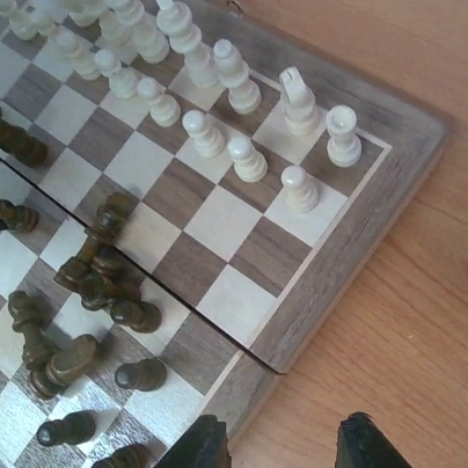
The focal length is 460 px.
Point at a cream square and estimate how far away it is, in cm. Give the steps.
Location: (225, 219)
Edge pixels: (206, 245), (240, 200)
Apparent size = √((240 - 206)² + (245 - 200)²) = 56 px
Physical size ≈ 2.9 cm
Distance = focal length · physical size / apparent size = 460 · 2.9 / 56 = 23.8 cm
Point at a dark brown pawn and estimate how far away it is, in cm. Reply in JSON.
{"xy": [125, 463], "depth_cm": 20.3}
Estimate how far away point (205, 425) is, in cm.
8.0
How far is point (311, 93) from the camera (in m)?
0.206
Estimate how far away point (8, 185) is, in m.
0.261
